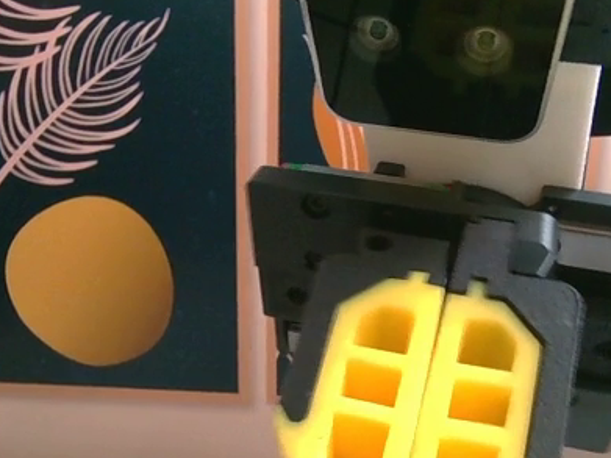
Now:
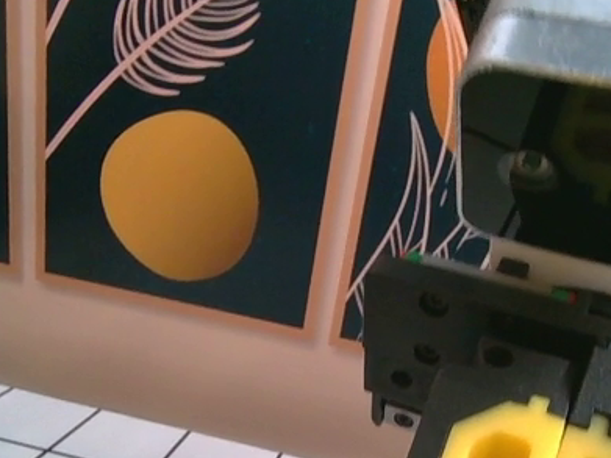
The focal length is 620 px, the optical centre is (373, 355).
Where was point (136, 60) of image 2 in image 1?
[24, 154]
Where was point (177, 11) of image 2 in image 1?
[58, 102]
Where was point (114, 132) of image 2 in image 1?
[13, 228]
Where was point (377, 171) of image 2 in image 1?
hidden
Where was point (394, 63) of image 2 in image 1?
[282, 120]
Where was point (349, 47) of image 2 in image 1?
[235, 112]
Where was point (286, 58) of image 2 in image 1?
[175, 131]
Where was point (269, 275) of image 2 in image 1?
[195, 346]
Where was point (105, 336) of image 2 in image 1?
[35, 436]
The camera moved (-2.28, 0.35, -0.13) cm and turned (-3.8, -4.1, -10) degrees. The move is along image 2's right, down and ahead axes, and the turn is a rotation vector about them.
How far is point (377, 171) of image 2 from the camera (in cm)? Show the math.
Match in image 1: hidden, so can't triangulate
Depth ≈ 63.3 cm
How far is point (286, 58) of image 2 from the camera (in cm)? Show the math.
Match in image 1: (175, 131)
Lens distortion: small
Corrected for the turn = (175, 131) rotated by (3.8, 4.1, 10) degrees = (263, 60)
Shift in x = 263 − 286 = -23 px
Pixels from centre = 263 − 373 = -110 px
Depth = (focal length × move right − pixels from centre × move ahead) ÷ shift = (620 × (-2.28) − (-110) × (-0.13)) ÷ (-23) = (-1413.6 − 14.3) ÷ (-23) = -1427.9 ÷ (-23) = 62.1 cm
